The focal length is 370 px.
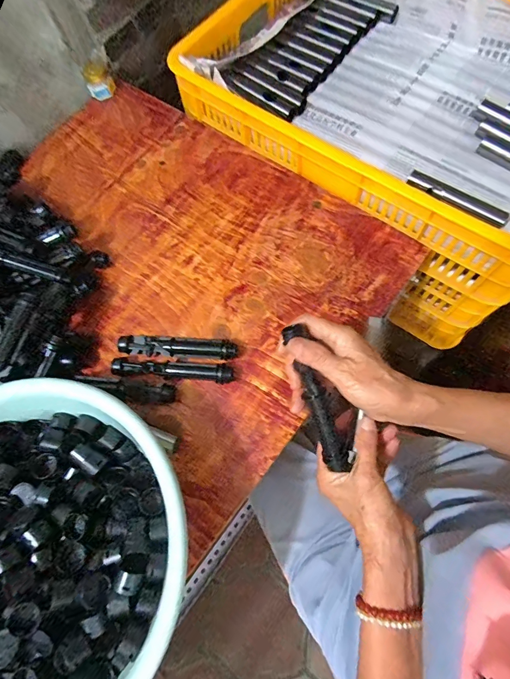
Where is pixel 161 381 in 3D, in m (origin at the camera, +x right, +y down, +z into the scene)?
(-0.114, 0.050, 0.447)

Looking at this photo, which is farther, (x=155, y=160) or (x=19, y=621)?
(x=155, y=160)

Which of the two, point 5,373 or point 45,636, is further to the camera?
point 5,373

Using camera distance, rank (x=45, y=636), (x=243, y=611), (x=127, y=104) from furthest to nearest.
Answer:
(x=243, y=611) → (x=127, y=104) → (x=45, y=636)

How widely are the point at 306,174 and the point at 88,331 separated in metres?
0.379

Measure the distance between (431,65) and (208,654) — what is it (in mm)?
1363

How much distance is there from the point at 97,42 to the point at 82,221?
0.368 metres

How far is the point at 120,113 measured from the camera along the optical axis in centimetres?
62.6

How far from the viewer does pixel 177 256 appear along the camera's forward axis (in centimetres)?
51.2

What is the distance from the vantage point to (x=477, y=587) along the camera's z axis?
0.239 metres

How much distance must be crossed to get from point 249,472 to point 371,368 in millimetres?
193

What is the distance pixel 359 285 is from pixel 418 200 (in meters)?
0.119

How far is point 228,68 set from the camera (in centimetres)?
60.5

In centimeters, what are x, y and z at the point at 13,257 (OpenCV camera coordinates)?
(-29.5, -10.1, 45.2)

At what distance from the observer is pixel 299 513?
49.3cm

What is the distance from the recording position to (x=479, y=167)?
21.24 inches

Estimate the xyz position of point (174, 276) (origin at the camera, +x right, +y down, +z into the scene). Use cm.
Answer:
(-11.0, -8.6, 50.3)

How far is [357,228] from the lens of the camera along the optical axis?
0.501 metres

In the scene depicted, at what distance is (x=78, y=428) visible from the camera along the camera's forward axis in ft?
1.294

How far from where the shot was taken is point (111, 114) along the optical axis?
62.8 centimetres

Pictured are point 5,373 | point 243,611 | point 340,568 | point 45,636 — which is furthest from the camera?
point 243,611

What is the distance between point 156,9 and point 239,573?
1326 mm

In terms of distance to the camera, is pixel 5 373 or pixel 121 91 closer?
pixel 5 373
